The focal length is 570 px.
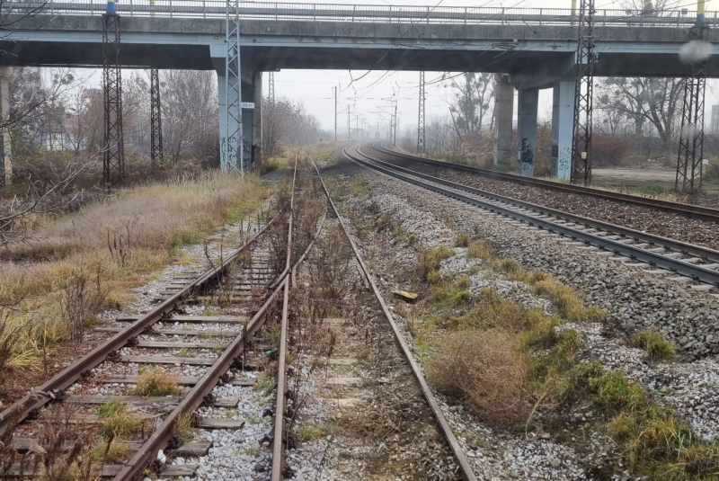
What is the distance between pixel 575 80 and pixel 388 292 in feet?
75.2

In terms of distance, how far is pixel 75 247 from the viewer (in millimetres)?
11523

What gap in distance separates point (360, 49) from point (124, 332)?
2423cm

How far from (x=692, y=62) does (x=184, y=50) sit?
922 inches

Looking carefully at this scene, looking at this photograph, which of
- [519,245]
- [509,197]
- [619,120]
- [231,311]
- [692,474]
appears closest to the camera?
[692,474]

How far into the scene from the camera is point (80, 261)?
32.3 feet

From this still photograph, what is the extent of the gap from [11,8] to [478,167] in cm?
3224

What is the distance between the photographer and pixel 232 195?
20.3 m

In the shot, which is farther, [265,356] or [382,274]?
[382,274]

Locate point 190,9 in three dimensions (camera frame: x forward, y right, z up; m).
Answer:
(26.97, -7.95, 10.84)

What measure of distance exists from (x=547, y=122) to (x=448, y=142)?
19405 millimetres

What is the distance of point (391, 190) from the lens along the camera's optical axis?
21.5 m

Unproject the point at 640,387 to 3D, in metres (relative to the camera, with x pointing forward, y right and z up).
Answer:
(5.12, 2.50, -1.30)

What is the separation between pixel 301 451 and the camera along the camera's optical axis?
4445 millimetres

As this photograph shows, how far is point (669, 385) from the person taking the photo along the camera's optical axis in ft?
16.6

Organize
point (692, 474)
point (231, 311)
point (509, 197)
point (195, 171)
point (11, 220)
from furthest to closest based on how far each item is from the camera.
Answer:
point (195, 171), point (509, 197), point (231, 311), point (11, 220), point (692, 474)

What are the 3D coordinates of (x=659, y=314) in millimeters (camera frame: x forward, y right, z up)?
(6602, 3444, -847)

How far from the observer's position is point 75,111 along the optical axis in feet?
49.4

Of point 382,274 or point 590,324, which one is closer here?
point 590,324

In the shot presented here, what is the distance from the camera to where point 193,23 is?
86.8 feet

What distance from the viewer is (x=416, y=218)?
14.9 meters

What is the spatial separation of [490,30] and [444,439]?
2573 cm
